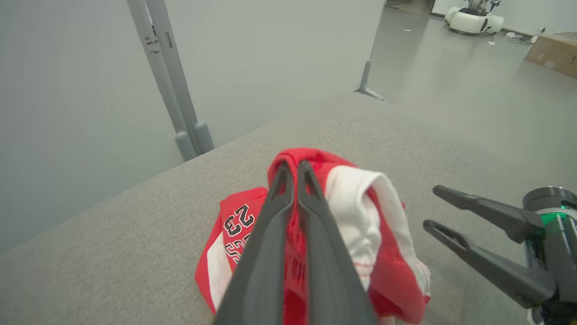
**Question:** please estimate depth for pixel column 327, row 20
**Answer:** 82.1 cm

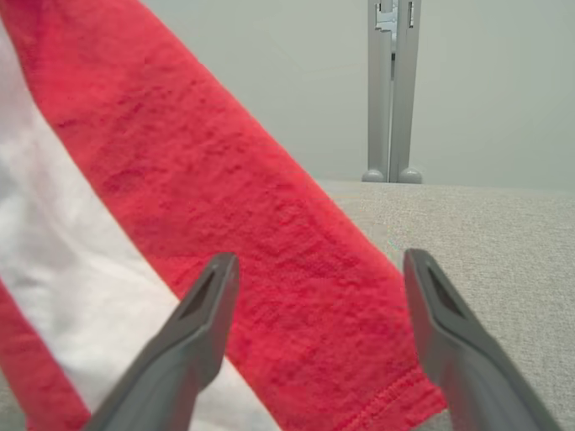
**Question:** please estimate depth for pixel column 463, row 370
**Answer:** 7.3 cm

